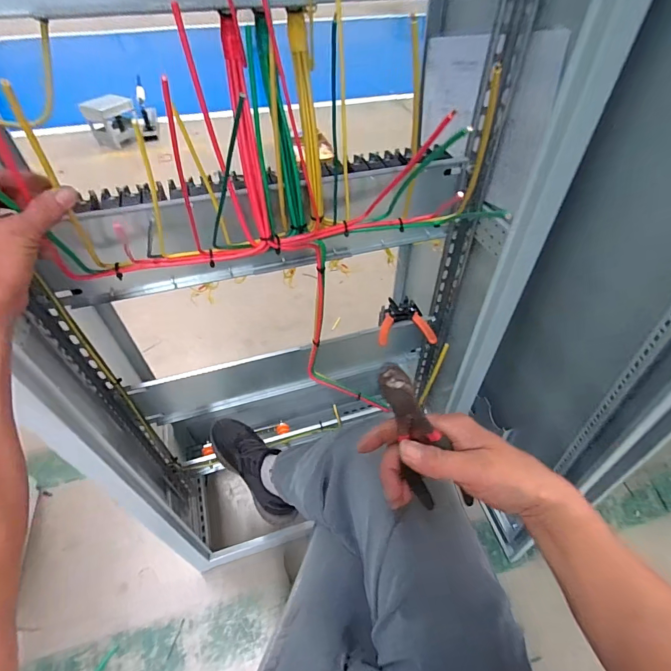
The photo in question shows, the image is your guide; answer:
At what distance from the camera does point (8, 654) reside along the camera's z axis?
0.879ft

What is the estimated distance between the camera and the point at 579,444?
64.9 cm

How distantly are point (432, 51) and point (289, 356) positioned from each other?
2.798 ft

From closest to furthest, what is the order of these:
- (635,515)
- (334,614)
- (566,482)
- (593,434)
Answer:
(566,482), (334,614), (593,434), (635,515)

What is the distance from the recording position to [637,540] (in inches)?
45.48

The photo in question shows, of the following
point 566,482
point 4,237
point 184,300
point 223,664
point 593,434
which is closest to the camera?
point 566,482

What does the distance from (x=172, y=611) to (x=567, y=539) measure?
1.05 m

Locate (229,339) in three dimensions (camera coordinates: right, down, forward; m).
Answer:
(-0.433, 0.019, 1.633)

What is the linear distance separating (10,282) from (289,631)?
1.553 ft

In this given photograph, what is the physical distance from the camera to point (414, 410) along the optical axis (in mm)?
310

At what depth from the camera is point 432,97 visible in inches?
27.29

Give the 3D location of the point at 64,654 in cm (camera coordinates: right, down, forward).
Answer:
(-64.5, 76.0, 93.3)

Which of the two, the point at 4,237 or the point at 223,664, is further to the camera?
the point at 223,664

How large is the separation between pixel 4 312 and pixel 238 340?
1.30 metres

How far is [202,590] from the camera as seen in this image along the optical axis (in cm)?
102.3

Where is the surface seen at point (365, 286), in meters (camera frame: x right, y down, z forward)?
(0.138, -0.218, 1.788)

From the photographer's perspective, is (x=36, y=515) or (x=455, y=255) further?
(x=36, y=515)

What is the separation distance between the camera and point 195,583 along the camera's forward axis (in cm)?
103.2

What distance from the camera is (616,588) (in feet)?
1.03

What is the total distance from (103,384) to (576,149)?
0.78 m

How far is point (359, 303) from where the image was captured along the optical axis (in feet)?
5.96

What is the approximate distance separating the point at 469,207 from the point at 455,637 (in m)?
0.60
